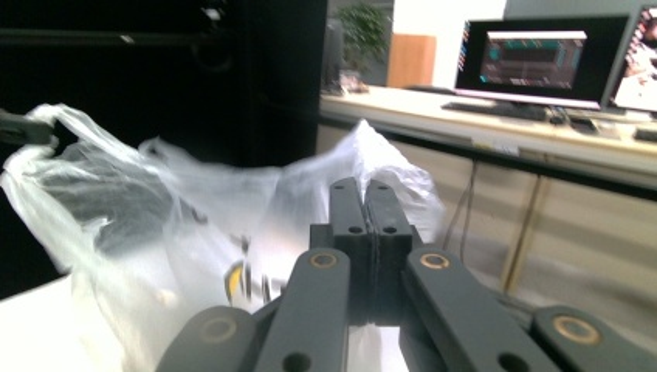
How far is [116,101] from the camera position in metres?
1.274

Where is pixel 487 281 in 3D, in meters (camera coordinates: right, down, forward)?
(0.765, 0.460, 1.610)

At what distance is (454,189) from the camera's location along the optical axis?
5.027 feet

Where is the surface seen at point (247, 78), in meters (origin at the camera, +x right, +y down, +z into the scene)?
(-0.366, -0.486, 1.526)

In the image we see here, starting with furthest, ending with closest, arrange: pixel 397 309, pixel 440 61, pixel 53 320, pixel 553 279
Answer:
pixel 440 61 > pixel 553 279 > pixel 53 320 > pixel 397 309

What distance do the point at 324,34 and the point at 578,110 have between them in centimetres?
119.9

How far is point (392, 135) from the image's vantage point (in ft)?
3.952

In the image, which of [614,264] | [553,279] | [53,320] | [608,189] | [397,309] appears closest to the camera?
[397,309]

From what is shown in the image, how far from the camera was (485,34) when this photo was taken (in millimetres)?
1633

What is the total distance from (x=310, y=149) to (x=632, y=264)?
132.1cm

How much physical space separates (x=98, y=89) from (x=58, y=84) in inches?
4.71

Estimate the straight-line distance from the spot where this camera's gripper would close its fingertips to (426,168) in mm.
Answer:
1556

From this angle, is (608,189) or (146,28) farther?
(146,28)

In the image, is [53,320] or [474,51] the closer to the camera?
[53,320]

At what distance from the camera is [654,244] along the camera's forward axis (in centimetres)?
118.2

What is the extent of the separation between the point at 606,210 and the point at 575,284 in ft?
1.892

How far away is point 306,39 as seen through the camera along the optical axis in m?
1.376

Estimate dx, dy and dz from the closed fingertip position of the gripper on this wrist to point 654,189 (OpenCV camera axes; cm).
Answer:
(77.3, 0.4, 68.9)

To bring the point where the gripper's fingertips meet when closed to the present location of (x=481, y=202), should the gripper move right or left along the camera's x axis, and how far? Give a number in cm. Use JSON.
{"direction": "right", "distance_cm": 66.3}

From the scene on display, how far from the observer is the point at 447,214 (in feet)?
5.199

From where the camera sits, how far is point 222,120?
66.63 inches

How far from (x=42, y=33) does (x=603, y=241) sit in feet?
6.610

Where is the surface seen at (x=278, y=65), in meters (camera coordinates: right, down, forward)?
(-0.219, -0.526, 1.481)

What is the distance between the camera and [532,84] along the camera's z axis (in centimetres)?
154.7

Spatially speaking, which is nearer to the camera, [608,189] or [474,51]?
[608,189]

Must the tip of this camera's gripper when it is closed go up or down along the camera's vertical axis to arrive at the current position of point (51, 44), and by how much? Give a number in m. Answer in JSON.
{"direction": "up", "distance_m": 0.436}

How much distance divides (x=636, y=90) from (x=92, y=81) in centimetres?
205.5
